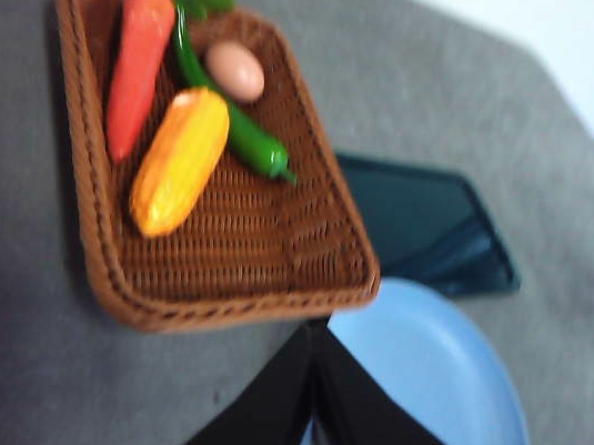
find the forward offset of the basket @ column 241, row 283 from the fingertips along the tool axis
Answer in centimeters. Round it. 22 cm
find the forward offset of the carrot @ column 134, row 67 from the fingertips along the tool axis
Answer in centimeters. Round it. 28 cm
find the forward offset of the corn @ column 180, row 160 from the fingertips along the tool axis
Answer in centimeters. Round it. 22 cm
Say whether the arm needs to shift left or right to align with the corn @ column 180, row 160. Left
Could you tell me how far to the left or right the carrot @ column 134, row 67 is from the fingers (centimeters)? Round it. Left: 13 cm
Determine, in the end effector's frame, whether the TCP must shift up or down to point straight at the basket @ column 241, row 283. Down
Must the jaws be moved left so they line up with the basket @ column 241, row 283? Yes
